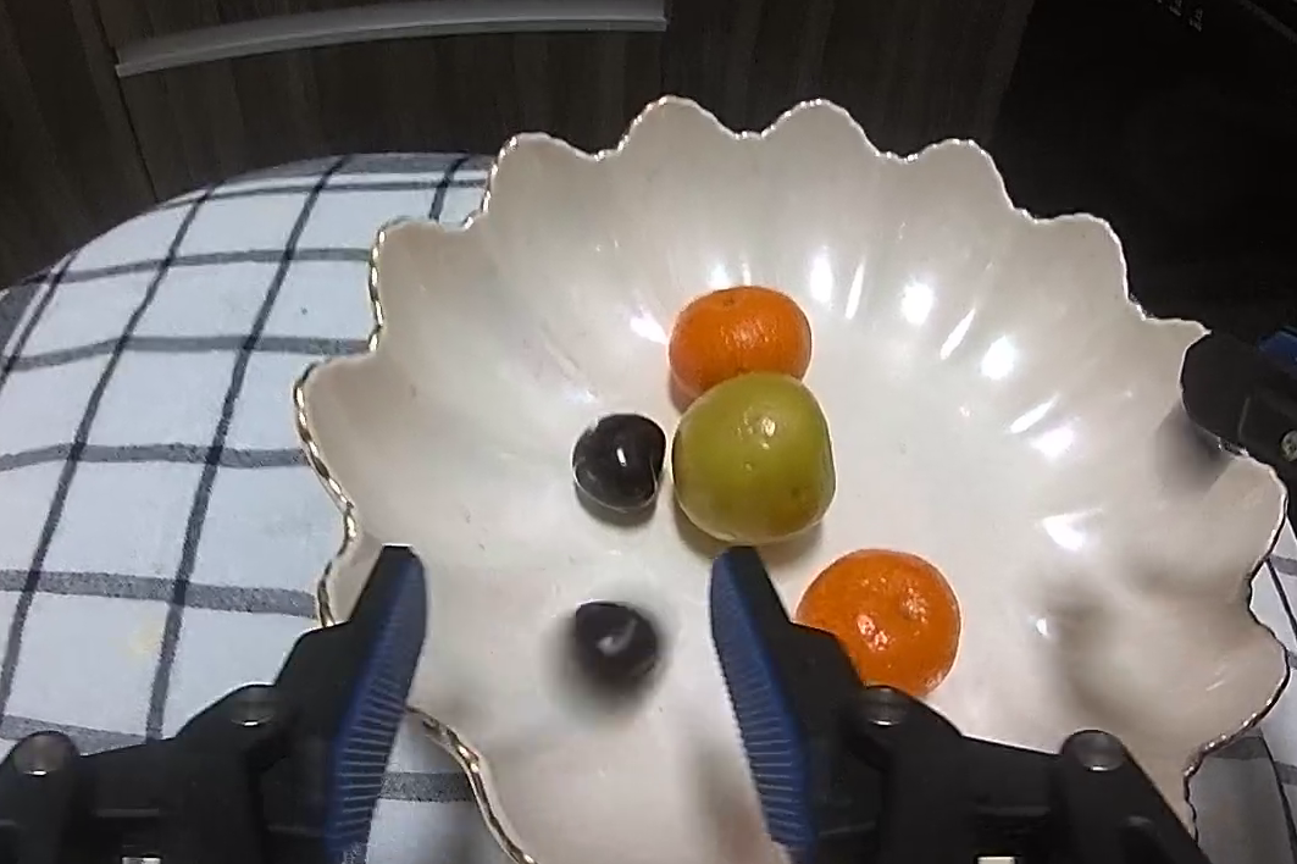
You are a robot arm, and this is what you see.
Prompt: Not the length, the width: how wide is the green fruit? Roughly is fine. Don't use digits.
Response: Four centimetres

Prompt: How long would a straight line from the white scalloped bowl near [992, 383] to the glossy dark plum near [620, 455] be? Roughly is fine. Don't use digits.
Response: Fifteen centimetres

Prompt: Estimate the true distance between the checked cloth near [104, 532] and the green fruit near [748, 449]. Roughly is fine. Don't use digits.
Response: Twenty-one centimetres

